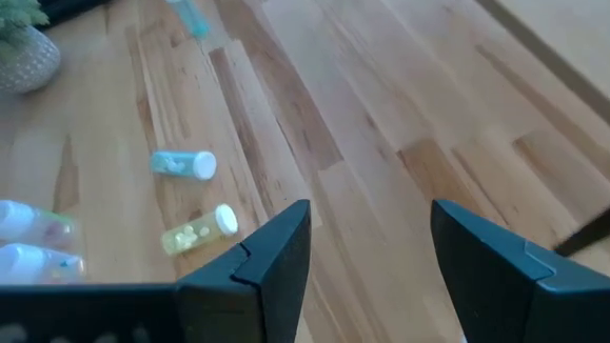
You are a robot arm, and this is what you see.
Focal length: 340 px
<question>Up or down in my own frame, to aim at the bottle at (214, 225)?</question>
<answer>down</answer>
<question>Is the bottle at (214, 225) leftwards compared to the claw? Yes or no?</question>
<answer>yes</answer>
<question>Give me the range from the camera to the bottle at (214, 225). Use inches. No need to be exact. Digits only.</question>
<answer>12</answer>
